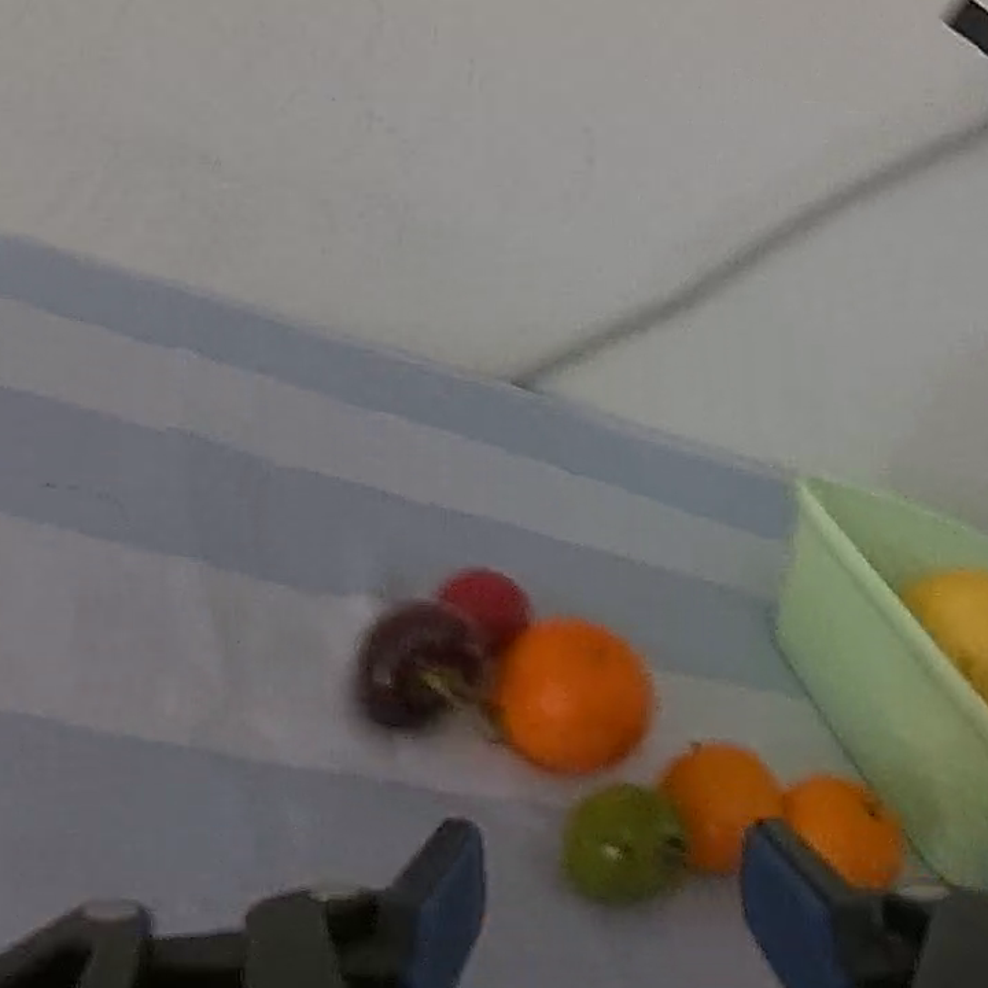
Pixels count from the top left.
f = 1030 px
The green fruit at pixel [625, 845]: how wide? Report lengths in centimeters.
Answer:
2.7 cm
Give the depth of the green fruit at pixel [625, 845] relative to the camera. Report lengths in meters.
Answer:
0.204 m
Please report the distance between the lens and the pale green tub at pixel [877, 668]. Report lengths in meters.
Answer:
0.308 m
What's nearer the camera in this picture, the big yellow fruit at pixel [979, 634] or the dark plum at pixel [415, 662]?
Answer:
the dark plum
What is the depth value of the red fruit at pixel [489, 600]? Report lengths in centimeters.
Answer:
24.7 cm
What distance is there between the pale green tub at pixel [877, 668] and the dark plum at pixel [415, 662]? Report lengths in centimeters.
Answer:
15.3 cm
